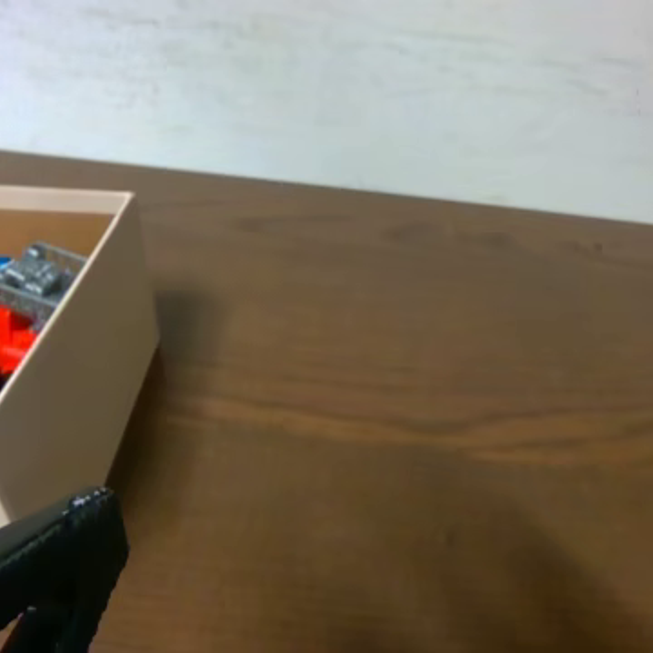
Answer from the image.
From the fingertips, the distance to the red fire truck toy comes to 10 inches.
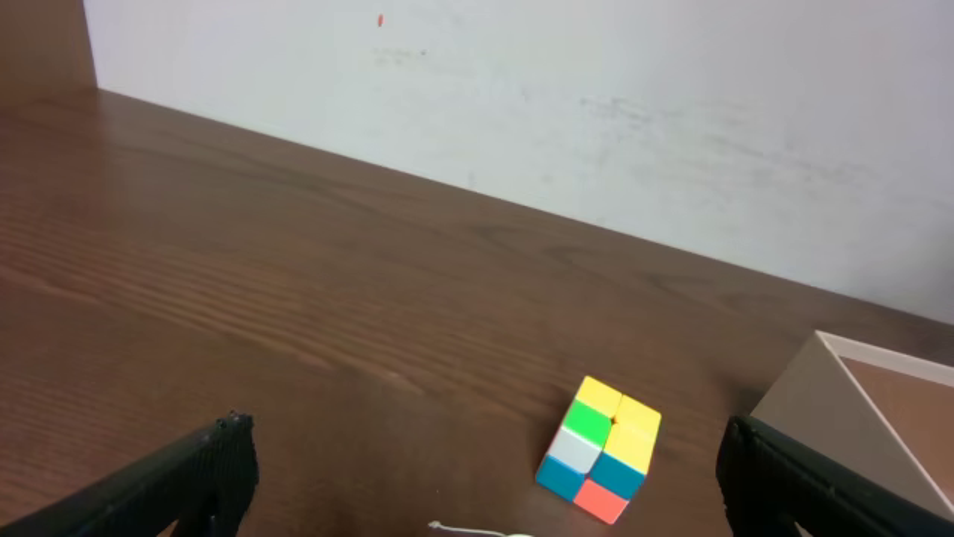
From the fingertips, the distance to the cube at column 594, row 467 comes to 7 inches.
